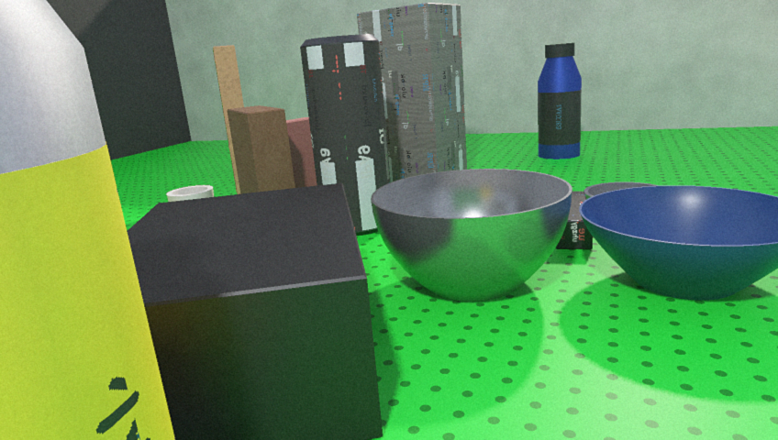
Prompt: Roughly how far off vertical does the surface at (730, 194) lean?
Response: 22 deg

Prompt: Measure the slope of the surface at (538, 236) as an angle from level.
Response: 78 deg

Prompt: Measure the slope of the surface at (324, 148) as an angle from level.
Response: 90 deg

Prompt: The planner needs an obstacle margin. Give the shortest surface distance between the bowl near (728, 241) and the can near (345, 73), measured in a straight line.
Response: 14.1 cm

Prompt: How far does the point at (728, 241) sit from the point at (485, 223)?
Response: 14.5 cm

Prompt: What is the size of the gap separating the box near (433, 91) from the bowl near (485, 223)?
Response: 12.9 cm

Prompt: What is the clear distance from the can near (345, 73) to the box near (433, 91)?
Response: 6.2 cm

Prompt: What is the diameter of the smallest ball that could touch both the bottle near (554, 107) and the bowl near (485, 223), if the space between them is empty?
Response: 28.3 cm

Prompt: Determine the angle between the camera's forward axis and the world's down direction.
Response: 73 deg

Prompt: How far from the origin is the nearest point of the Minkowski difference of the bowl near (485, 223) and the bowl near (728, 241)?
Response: 0.6 cm

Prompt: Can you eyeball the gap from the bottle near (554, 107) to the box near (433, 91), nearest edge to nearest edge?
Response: 13.2 cm

